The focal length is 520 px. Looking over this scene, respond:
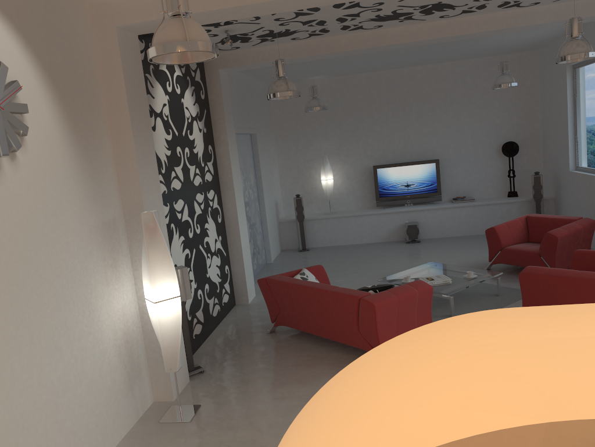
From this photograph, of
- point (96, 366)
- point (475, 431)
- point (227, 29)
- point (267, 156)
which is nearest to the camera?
point (475, 431)

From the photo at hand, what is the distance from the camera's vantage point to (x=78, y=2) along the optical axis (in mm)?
4070

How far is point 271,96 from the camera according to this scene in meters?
5.56

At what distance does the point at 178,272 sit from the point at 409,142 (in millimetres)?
7173

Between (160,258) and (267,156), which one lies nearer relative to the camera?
(160,258)

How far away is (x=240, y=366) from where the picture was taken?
210 inches

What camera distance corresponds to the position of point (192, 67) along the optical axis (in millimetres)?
6509

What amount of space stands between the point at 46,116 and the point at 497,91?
9212 mm

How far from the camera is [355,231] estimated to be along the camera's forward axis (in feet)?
35.4

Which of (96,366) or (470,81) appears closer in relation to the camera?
(96,366)

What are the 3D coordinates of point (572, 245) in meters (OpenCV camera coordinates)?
(3.71, 0.30, 6.95)

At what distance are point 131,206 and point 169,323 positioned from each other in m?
1.06

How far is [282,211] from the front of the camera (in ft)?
37.4

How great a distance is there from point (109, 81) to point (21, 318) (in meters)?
2.11

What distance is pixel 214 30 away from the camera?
5611 mm

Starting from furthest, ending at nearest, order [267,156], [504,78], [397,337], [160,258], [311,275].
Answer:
[267,156]
[504,78]
[311,275]
[160,258]
[397,337]

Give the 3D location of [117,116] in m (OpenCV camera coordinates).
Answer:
(-1.52, -0.90, 4.35)

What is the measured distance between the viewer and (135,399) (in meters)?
4.43

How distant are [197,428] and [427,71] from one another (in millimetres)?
8718

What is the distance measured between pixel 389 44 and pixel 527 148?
17.6 feet

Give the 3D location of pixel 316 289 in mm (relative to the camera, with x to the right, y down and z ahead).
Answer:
(196, 665, 5192)

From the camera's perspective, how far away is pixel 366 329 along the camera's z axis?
4837mm

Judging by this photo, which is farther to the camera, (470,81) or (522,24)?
(470,81)
